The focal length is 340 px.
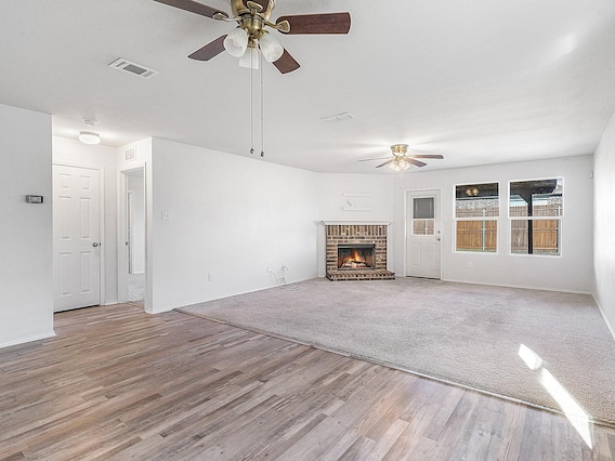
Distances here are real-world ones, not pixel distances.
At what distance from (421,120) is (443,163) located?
10.3 feet

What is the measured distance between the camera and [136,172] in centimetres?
560

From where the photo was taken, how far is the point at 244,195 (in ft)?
20.6

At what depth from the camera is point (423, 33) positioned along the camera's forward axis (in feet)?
7.12

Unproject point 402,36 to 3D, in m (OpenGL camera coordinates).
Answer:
(0.62, 1.26, -2.21)

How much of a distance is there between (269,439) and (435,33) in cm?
271

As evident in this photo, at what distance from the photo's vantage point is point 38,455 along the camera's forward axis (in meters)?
1.94

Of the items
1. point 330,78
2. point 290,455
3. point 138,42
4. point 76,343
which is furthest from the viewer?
point 76,343

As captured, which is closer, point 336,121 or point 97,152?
point 336,121

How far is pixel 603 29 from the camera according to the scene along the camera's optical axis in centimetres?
211

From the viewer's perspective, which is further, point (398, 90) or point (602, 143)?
point (602, 143)

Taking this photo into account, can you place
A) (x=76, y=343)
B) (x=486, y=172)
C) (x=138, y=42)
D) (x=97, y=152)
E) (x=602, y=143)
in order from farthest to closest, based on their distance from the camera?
(x=486, y=172), (x=97, y=152), (x=602, y=143), (x=76, y=343), (x=138, y=42)

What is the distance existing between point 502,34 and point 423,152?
363 centimetres

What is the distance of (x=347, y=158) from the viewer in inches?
250

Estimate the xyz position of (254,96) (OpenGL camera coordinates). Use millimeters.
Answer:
(-507, 1302, -3364)

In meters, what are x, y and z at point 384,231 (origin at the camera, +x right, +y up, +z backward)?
(1.90, -0.01, -8.33)

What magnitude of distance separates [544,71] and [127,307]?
590cm

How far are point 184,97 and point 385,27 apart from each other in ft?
7.03

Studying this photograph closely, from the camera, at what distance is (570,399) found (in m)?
2.40

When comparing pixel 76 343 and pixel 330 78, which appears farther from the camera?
pixel 76 343

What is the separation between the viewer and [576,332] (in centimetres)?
383

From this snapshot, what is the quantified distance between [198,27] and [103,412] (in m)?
2.61

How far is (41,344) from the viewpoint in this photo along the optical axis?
3730 mm
